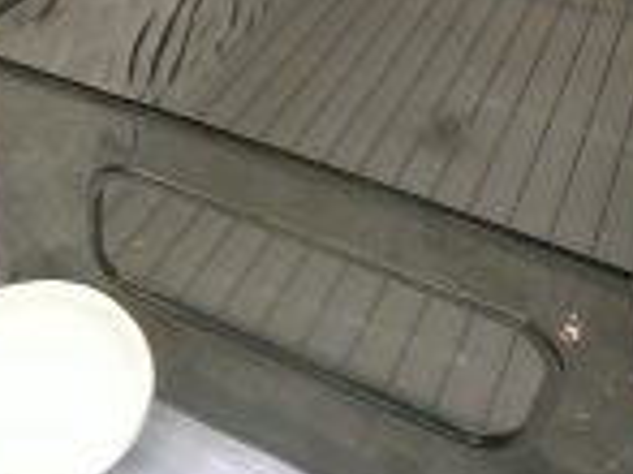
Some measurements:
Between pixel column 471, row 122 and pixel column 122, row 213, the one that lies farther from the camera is pixel column 471, row 122.
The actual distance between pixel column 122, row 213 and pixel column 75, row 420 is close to 7 centimetres.
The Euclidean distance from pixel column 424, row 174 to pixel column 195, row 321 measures 11 centimetres.
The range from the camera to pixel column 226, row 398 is 20 centimetres.
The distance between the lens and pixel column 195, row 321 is 19 centimetres.
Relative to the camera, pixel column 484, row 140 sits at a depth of 30 centimetres.
